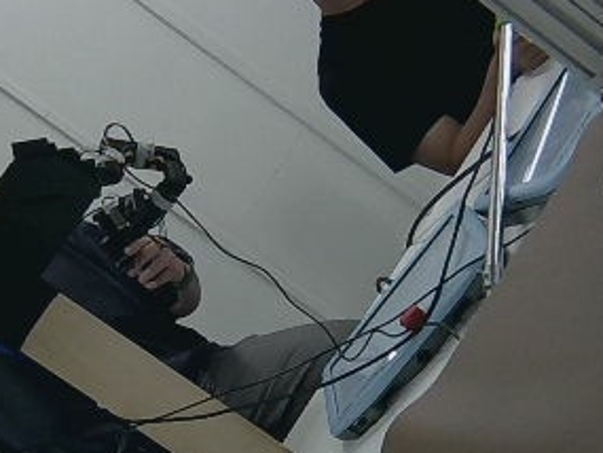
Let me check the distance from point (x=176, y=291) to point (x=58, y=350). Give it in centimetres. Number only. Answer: 41.2
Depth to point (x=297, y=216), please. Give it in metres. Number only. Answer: 2.825
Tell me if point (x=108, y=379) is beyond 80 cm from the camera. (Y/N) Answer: Y
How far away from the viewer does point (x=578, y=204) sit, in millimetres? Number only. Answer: 765
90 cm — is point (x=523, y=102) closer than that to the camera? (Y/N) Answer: N
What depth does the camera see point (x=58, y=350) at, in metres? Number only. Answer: 1.289
